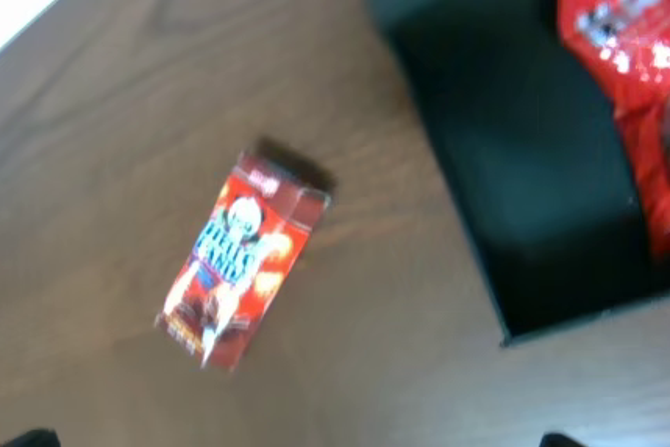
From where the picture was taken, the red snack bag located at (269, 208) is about 341 mm away.
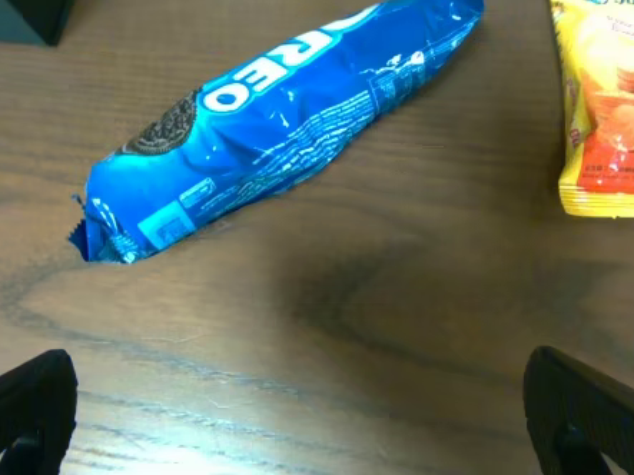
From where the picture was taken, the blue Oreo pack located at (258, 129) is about 178 mm away.
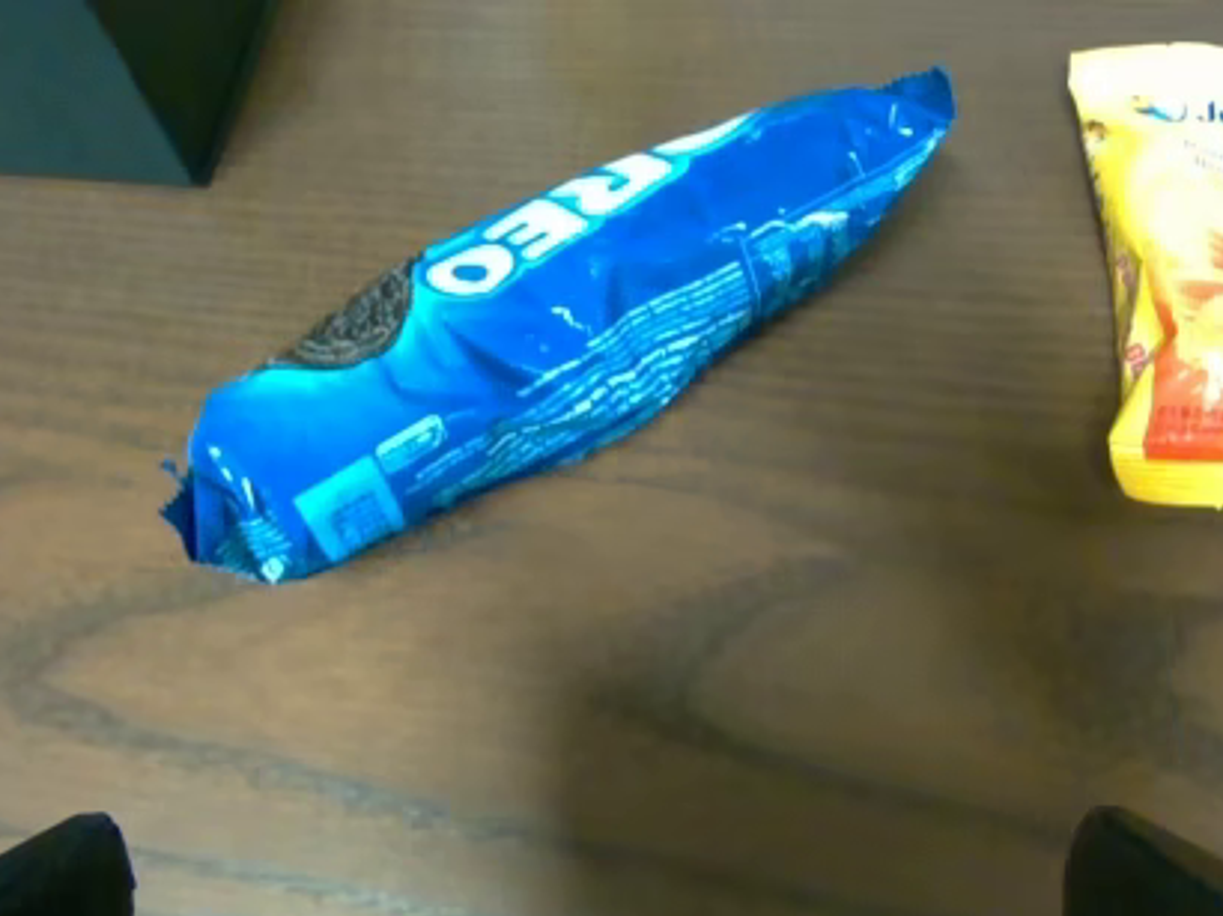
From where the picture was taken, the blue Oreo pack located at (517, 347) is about 193 mm away.
